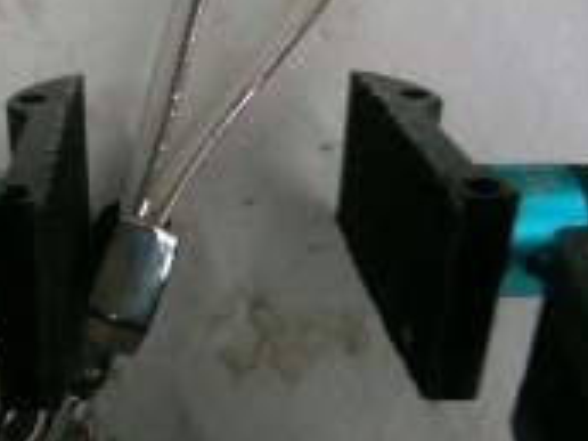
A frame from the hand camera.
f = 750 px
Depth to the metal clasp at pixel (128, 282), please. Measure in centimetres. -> 9.0
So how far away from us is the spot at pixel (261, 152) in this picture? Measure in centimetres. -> 11.3
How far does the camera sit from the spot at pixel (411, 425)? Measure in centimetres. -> 10.4
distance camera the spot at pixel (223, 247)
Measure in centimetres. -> 10.7
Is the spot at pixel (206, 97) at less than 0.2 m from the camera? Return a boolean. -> true
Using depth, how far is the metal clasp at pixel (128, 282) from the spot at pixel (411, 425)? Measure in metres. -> 0.042
